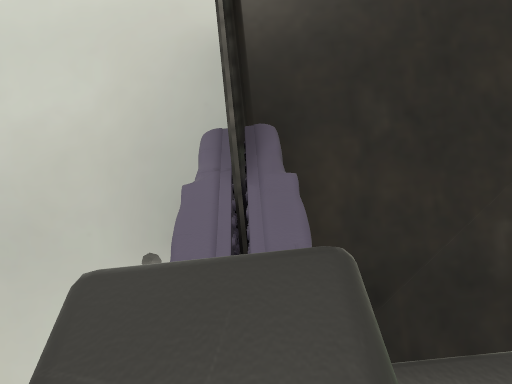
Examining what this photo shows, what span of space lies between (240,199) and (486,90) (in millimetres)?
129

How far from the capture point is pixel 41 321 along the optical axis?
0.856ft

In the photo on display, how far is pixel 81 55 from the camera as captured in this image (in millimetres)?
277

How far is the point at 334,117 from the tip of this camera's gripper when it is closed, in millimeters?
47

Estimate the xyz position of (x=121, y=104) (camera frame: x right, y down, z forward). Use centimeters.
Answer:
(-7.9, -5.1, 27.4)

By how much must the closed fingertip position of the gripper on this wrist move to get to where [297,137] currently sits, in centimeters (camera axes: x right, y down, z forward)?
(2.2, -0.6, 2.3)

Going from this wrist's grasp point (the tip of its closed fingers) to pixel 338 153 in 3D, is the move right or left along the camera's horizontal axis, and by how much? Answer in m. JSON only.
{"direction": "right", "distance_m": 0.039}

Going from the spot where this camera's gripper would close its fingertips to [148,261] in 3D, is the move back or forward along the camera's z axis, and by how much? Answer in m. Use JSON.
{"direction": "back", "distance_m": 0.113}

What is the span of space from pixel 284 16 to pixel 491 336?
6.04 inches

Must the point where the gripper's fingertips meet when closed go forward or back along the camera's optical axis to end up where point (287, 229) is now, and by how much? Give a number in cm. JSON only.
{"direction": "back", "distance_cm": 6.0}

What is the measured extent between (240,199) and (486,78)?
0.13m

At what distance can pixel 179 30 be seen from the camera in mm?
279

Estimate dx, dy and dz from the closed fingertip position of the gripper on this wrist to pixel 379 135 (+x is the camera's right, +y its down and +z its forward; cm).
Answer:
(5.6, -0.7, 2.4)

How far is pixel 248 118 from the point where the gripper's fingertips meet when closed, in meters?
0.03

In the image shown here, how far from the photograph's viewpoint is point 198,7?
28.1 centimetres

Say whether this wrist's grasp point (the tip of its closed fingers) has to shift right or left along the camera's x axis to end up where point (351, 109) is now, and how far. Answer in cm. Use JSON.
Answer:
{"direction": "right", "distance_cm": 4.5}

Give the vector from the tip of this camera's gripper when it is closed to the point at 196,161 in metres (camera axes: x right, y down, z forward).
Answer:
(-0.029, -0.002, 0.103)

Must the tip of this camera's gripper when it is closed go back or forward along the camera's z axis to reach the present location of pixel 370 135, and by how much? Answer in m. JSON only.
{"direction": "forward", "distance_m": 0.023}

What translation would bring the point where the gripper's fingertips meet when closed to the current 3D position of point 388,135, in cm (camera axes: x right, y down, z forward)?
(6.0, -0.7, 2.4)

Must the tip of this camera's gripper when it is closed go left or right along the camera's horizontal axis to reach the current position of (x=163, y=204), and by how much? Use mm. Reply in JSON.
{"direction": "left", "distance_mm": 48}
